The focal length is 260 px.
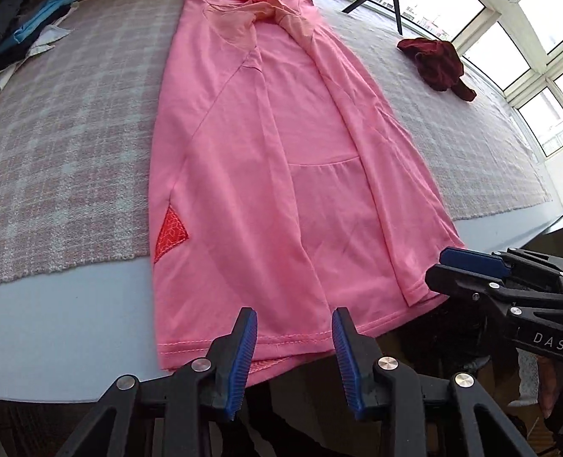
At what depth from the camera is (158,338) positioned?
0.365ft

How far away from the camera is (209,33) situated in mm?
223

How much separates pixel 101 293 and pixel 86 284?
0.48 inches

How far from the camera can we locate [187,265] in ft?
0.43

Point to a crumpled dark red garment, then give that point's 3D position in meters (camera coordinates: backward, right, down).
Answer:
(435, 65), at (-0.360, 0.291, -0.324)

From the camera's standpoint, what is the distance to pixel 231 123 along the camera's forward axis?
0.18 m

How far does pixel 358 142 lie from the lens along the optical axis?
213 mm

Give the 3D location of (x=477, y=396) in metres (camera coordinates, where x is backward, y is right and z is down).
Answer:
(-0.047, 0.057, 0.049)

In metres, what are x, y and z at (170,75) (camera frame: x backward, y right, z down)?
(-0.180, -0.097, -0.133)

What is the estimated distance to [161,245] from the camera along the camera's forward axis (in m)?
0.13

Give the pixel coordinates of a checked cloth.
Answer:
(66, 137)

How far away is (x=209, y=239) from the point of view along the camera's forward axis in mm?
139

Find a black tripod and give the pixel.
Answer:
(397,8)

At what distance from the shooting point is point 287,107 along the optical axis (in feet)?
0.70

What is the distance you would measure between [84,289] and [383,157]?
248mm

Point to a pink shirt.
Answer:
(281, 180)

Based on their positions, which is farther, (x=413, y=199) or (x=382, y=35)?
(x=382, y=35)

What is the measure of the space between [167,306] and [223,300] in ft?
0.10

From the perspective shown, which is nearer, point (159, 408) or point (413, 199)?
point (159, 408)

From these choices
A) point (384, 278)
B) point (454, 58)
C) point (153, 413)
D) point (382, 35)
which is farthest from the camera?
point (382, 35)

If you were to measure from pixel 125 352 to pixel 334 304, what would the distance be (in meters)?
0.13
